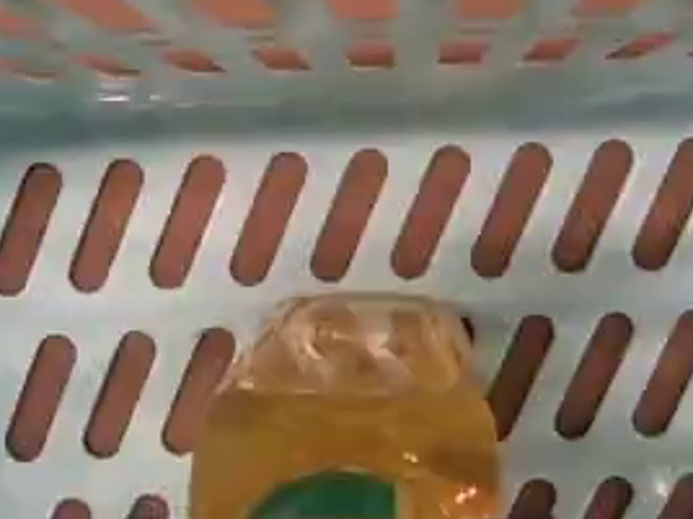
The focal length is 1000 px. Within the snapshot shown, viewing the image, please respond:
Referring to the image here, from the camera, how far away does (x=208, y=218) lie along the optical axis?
27.3 centimetres

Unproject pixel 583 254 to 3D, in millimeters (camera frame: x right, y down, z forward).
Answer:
(65, -1, 269)

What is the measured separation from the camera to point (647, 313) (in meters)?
0.271

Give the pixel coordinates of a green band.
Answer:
(319, 507)

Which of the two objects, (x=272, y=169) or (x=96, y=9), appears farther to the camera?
(x=272, y=169)

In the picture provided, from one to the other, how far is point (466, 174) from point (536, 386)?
62mm

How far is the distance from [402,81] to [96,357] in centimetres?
11.3

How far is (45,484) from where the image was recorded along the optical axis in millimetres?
286

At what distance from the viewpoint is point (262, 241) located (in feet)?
0.896

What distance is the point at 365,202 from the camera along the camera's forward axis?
0.270 metres

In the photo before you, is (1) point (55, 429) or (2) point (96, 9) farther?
(1) point (55, 429)

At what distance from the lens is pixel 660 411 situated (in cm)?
27.6

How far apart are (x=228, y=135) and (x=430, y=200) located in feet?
0.186

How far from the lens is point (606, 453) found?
27.8 centimetres

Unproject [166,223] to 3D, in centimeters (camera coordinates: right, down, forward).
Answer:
(-4.8, -1.0, 27.3)

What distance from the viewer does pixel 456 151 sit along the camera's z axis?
267 millimetres

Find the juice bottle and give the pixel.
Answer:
[347, 445]

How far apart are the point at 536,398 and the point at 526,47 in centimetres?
10.7
